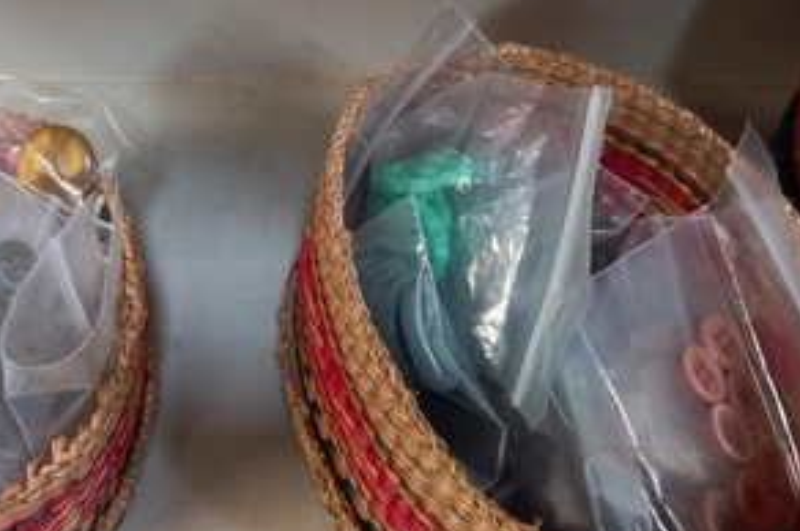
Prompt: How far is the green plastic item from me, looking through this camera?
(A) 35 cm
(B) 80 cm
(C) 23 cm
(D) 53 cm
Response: D

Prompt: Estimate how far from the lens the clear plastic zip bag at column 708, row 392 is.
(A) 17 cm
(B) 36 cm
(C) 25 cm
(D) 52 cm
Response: D

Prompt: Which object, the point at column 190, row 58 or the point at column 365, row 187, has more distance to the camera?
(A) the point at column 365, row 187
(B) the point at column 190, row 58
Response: B

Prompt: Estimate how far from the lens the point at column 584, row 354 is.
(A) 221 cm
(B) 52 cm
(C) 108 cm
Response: B

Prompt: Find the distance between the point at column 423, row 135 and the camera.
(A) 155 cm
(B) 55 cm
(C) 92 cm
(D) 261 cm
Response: B

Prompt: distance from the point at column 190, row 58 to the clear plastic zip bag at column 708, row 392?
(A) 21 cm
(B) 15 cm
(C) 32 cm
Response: A

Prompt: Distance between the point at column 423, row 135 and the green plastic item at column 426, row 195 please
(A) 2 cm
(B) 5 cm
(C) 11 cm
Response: A

